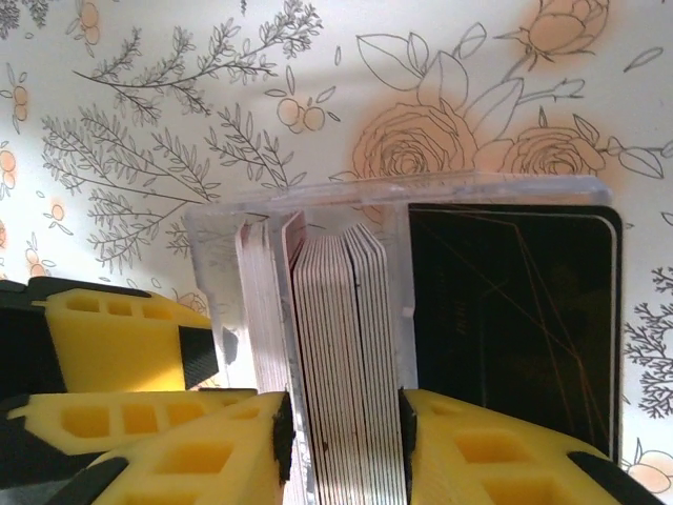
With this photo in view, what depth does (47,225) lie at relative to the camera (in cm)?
21.2

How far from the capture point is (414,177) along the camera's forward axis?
128 mm

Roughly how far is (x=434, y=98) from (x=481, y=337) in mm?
77

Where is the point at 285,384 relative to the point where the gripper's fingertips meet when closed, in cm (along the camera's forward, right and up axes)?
(0.8, -1.5, 0.3)

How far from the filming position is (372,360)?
0.296 feet

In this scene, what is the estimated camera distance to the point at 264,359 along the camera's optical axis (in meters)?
0.107

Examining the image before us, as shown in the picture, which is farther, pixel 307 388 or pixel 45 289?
pixel 45 289

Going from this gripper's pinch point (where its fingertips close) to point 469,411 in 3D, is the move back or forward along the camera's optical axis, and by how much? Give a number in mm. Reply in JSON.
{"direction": "back", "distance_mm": 17}

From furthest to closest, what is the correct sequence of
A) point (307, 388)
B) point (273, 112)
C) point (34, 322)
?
point (273, 112) > point (34, 322) > point (307, 388)

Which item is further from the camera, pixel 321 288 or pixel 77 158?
pixel 77 158

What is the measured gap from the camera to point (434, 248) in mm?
92

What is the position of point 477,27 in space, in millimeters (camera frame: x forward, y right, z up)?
(119, 40, 65)

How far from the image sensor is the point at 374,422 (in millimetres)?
93

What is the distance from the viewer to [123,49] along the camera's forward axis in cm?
17.0

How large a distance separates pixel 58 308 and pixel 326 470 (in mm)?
98

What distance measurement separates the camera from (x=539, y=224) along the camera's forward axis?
75 mm

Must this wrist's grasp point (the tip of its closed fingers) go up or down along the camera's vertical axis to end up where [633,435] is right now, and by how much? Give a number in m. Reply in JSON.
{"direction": "down", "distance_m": 0.020}

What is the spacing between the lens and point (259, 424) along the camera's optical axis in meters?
0.072

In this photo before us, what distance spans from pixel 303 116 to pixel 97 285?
9.8 centimetres

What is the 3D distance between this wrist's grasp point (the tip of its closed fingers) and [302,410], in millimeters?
10

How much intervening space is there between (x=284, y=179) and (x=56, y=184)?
13.1cm

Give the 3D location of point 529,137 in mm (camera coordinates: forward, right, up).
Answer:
(119, 56, 34)

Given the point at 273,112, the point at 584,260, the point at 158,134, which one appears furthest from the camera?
the point at 158,134

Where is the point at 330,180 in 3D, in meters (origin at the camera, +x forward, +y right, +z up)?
(0.146, -0.003, 0.025)

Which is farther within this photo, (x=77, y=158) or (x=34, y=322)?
(x=77, y=158)

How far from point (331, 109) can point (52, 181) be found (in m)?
0.155
